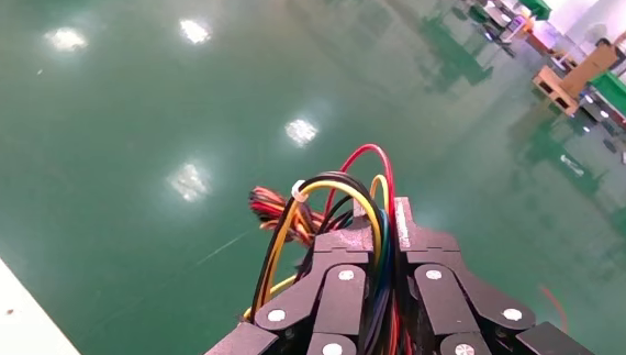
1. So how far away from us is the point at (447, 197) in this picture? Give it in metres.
2.305
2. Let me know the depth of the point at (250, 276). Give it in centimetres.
142.3
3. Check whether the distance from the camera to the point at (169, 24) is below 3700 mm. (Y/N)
Y
